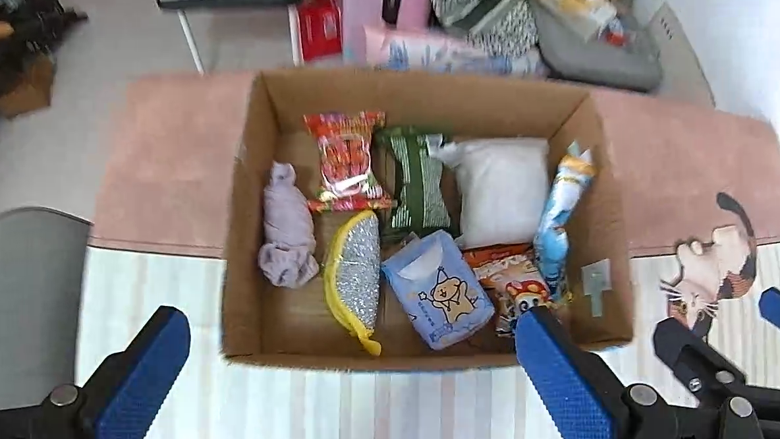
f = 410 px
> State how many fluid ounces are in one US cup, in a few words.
8 fluid ounces
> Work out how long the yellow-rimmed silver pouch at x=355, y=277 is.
3.8in.
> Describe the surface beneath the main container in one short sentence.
It is covered with a cloth that has a pinkish-brown section and a pale striped section.
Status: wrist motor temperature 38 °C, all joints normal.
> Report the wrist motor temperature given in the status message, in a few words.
38 °C
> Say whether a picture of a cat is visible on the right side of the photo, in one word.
Yes
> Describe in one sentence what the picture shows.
An open cardboard box holding assorted packets and small soft items is seen from above, with blue-padded gripper fingers at the lower edge.
